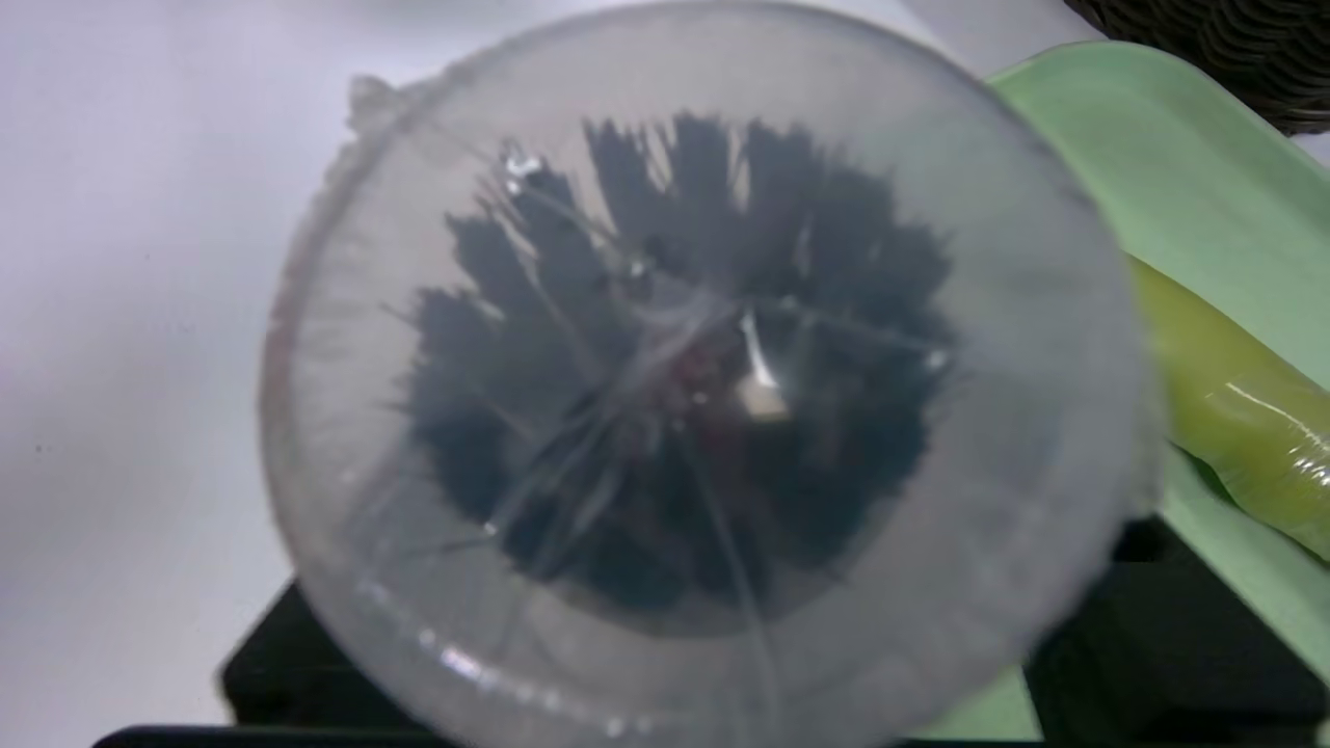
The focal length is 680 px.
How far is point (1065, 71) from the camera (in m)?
0.221
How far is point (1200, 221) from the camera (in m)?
0.199
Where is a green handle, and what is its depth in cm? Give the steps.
Location: (1238, 415)
Endpoints: (1195, 456), (1273, 351)
Size in pixels = sqrt((1273 - 1195)^2 + (456 - 351)^2) = 131 px
Physical size: about 2.9 cm
Depth = focal length * physical size / size in pixels = 680 * 2.9 / 131 = 15.1 cm
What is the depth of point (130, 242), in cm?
23.7
